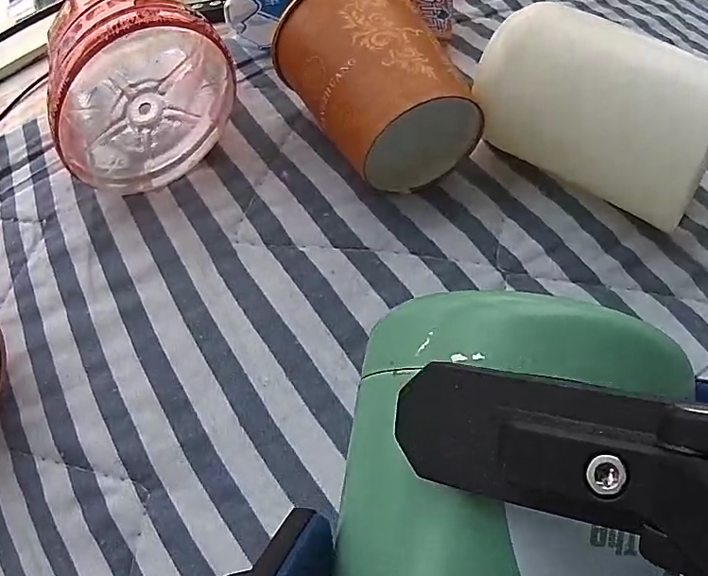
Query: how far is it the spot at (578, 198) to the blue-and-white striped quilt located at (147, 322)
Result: Around 18.4 cm, point to point.
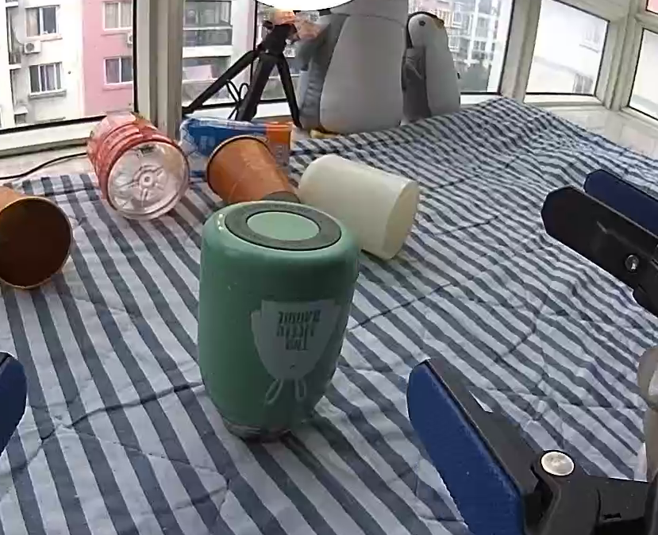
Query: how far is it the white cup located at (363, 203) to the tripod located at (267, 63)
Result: Around 30.0 cm, point to point.
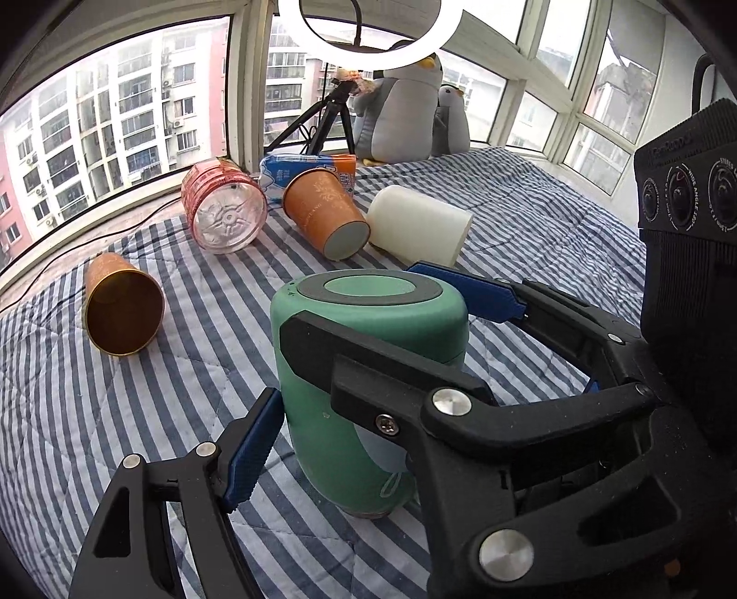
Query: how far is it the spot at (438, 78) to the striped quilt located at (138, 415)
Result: Around 69.8 cm, point to point.
